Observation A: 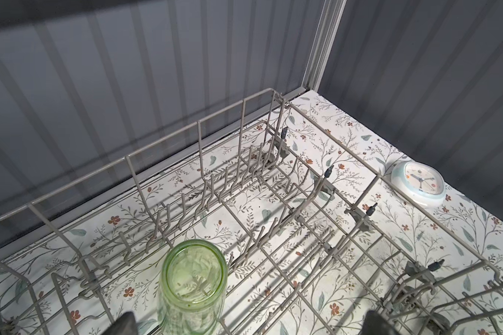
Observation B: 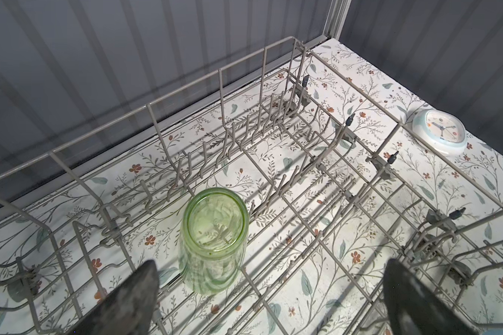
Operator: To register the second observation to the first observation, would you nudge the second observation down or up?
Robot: Down.
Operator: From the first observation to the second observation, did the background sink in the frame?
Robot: No.
